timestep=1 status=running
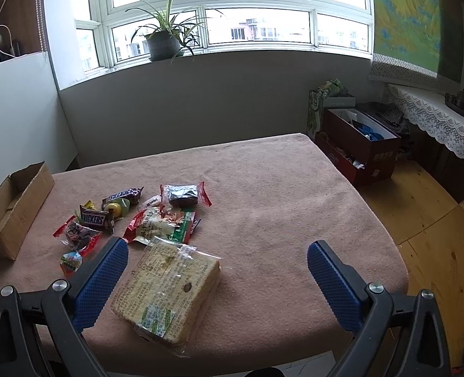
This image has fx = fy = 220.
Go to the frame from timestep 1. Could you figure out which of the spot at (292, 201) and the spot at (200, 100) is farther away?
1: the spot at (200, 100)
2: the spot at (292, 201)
1
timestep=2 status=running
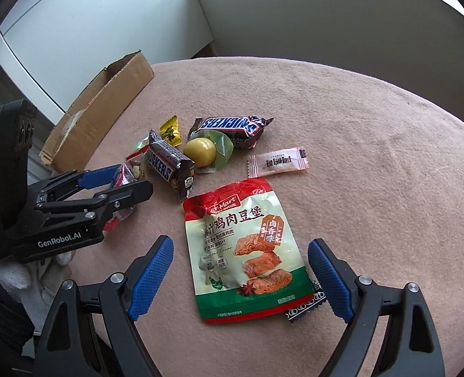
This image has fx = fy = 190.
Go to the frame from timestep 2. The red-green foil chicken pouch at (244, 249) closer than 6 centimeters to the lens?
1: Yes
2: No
2
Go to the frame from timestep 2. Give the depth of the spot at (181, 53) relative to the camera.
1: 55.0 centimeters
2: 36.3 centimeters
1
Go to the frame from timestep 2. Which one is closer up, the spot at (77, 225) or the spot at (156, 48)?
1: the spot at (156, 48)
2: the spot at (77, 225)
2
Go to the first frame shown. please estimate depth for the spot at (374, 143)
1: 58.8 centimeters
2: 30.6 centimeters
1
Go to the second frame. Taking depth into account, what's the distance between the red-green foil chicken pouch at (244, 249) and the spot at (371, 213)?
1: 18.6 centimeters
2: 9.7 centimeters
2
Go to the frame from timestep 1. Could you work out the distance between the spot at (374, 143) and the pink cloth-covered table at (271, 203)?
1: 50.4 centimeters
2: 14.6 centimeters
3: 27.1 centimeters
1
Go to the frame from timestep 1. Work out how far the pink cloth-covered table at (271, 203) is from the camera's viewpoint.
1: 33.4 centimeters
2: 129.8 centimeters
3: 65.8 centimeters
1
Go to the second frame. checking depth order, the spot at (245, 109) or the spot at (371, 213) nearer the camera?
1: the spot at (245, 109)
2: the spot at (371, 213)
2
